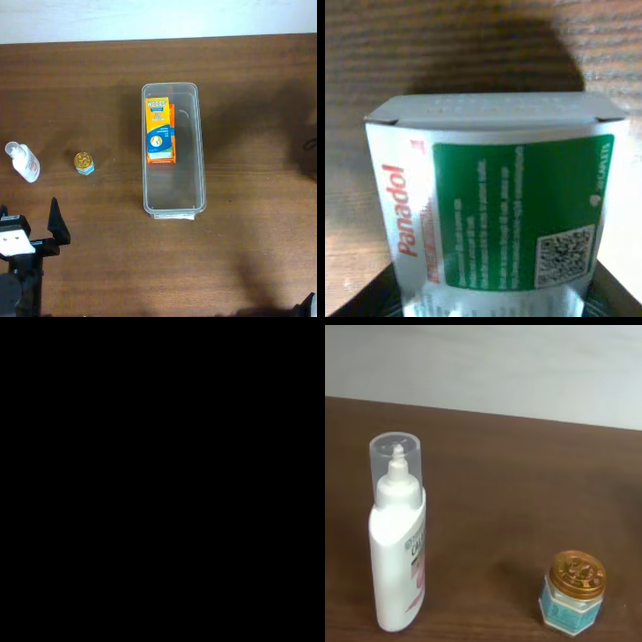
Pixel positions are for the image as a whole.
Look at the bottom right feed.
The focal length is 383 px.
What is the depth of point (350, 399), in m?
0.632
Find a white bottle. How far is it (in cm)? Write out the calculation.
Location: (398, 541)
Edge pixels: (368, 532), (424, 532)
Size in pixels = 424 - 368 = 56 px
True size: about 3.5 cm
Distance from the camera = focal length * true size / size in pixels = 383 * 3.5 / 56 = 23.9 cm
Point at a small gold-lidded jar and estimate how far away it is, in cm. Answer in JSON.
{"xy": [574, 592], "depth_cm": 26.1}
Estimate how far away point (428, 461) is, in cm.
48.1
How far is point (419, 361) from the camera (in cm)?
60.3
